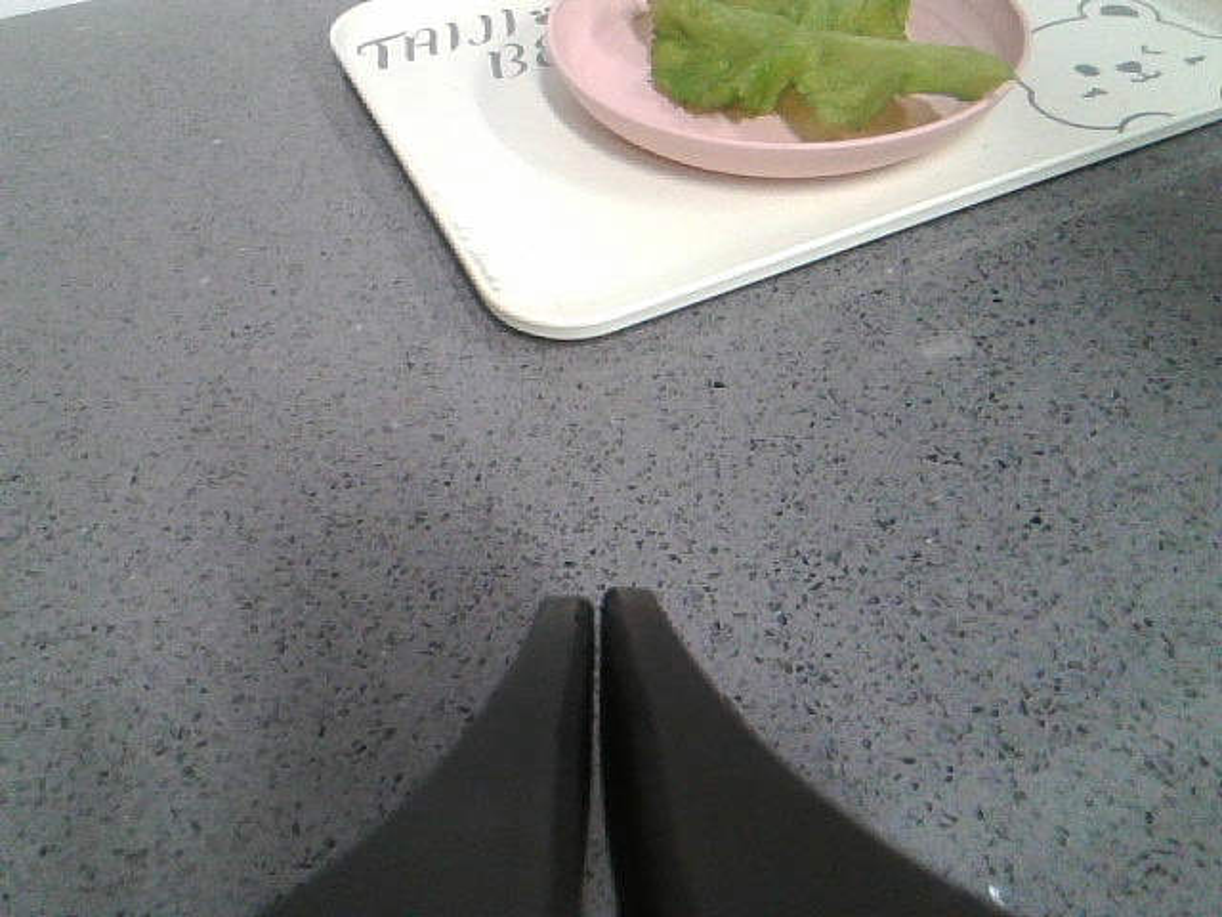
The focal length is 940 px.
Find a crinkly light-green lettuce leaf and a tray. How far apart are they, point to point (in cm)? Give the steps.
Crinkly light-green lettuce leaf: at (728, 56), depth: about 39.1 cm
Tray: at (583, 237), depth: about 34.3 cm
Offset in the image plane: about 10.3 cm
Depth offset = 39.1 - 34.3 = 4.8 cm
Distance = sqrt(offset in the image plane^2 + depth offset^2) = sqrt(10.3^2 + 4.8^2) = 11.4 cm
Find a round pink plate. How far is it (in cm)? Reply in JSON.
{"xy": [596, 37], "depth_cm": 42.2}
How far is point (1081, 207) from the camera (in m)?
0.344
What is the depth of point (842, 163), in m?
0.337
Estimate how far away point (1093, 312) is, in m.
0.305
